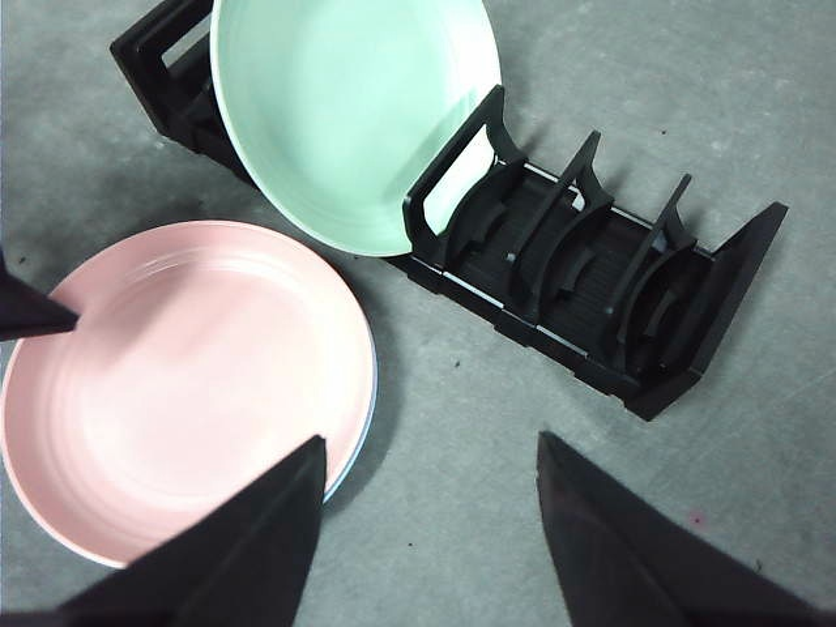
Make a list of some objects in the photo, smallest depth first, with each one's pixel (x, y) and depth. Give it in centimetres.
1. light green plate: [333, 109], 35.4 cm
2. black dish rack: [636, 310], 35.5 cm
3. pink plate: [200, 355], 36.3 cm

